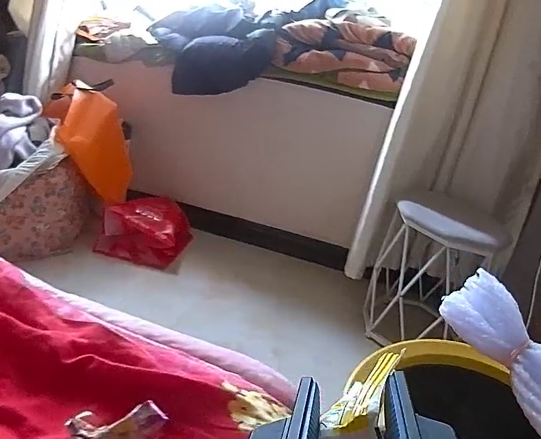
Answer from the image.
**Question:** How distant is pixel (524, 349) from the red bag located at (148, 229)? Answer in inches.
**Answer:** 53.0

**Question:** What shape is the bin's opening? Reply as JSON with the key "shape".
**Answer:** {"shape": "round"}

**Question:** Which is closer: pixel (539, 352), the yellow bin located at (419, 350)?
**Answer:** pixel (539, 352)

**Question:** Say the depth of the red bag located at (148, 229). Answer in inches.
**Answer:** 57.1

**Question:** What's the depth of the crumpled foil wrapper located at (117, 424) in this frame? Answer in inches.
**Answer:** 10.5

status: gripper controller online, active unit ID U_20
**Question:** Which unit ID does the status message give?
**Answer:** U_20

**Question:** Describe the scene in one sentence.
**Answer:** A gripper holds a yellowish wrapper by a black-lined bin with a yellow rim, with a red floral cloth, a wire-legged stool, bags on the floor and a window ledge piled with clothes or bedding around it.

